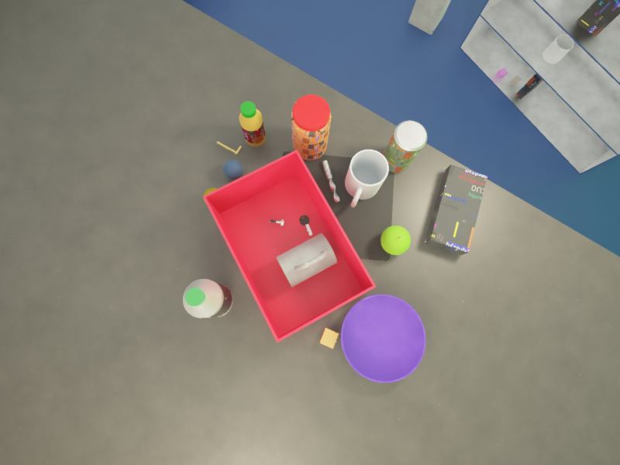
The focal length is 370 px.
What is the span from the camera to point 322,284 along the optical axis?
774 millimetres

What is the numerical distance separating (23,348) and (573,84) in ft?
6.941

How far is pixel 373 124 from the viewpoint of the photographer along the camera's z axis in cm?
86.2

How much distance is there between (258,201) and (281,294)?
0.687 feet

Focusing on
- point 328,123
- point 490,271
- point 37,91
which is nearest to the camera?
point 328,123

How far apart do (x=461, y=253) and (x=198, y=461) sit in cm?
67.0

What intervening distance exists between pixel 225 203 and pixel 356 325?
36.9 cm

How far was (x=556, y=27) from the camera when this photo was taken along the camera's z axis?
1613mm

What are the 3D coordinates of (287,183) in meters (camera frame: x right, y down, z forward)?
(-0.049, -0.110, 0.820)

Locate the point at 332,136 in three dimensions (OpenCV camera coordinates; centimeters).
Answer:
(5.3, -22.4, 85.3)

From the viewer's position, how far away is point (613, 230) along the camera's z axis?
1.689 m

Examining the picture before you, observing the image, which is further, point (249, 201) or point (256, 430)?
point (249, 201)

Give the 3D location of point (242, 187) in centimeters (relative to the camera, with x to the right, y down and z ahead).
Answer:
(-13.5, -9.0, 73.0)

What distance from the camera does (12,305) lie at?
2.477ft

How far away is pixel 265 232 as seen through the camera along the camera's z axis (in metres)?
0.794

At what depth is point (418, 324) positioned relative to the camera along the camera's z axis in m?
0.738

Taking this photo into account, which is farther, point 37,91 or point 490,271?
point 37,91

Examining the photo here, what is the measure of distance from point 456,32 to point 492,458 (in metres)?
1.934

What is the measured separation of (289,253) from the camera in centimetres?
72.6

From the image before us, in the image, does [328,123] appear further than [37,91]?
No

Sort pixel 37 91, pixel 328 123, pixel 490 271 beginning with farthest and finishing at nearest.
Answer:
1. pixel 37 91
2. pixel 490 271
3. pixel 328 123

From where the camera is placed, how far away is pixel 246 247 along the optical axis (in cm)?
78.6

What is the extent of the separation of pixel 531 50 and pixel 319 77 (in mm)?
955
